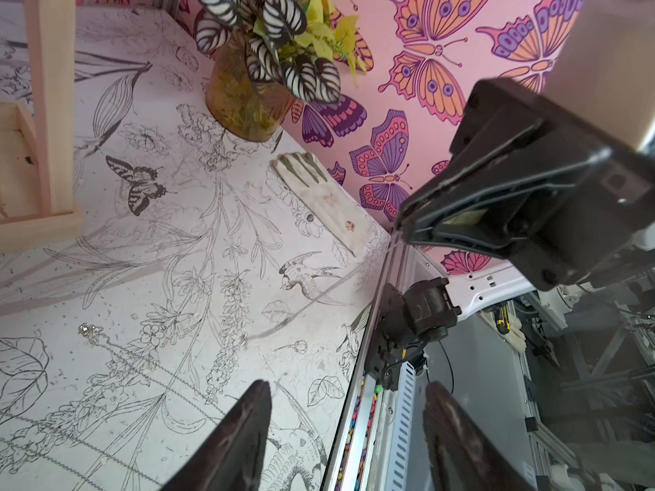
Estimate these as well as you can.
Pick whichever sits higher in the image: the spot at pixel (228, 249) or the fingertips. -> The spot at pixel (228, 249)
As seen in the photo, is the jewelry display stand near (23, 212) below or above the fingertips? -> Above
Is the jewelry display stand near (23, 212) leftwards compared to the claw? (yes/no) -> Yes
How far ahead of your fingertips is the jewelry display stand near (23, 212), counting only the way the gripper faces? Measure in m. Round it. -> 0.21 m
